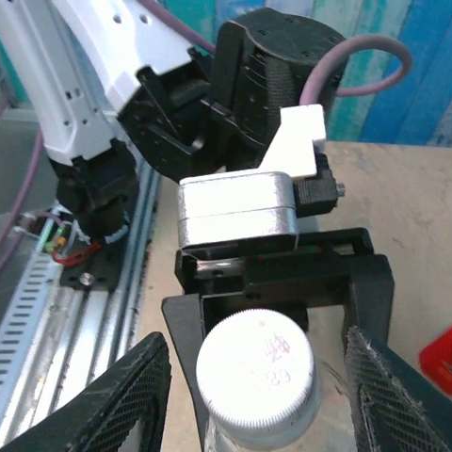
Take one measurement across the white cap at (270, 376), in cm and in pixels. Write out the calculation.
True size ≈ 2.7 cm
Opposite edges: (200, 392), (314, 367)
Size in pixels = √((314 − 200)² + (392 − 367)²) = 117 px
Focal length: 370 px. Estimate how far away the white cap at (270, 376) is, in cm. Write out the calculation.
Distance = focal length × true size / size in pixels = 370 × 2.7 / 117 = 8.5 cm
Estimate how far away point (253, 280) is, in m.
0.175
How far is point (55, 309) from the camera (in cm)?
43.7
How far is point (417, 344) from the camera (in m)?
0.457
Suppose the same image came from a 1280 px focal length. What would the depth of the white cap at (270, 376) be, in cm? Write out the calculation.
Distance = focal length × true size / size in pixels = 1280 × 2.7 / 117 = 29.5 cm
